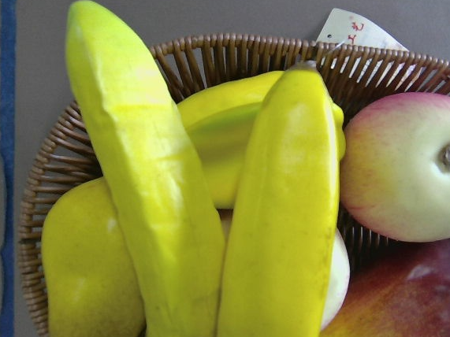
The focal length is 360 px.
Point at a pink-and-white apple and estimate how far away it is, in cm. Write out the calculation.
Pixel: (413, 164)
Edges: (413, 92), (413, 241)
Size in pixels = 241 − 92 = 149 px
Physical size ≈ 7.5 cm
Distance from the camera = focal length × physical size ÷ size in pixels = 360 × 7.5 ÷ 149 = 18.1 cm
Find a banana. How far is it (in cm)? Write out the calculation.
Pixel: (277, 268)
Edges: (233, 211), (335, 224)
Size in pixels = √((335 − 233)² + (224 − 211)²) = 103 px
Physical size ≈ 3.8 cm
Distance from the camera = focal length × physical size ÷ size in pixels = 360 × 3.8 ÷ 103 = 13.3 cm
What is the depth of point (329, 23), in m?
0.236
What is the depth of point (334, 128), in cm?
14.1
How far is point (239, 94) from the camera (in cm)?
18.5
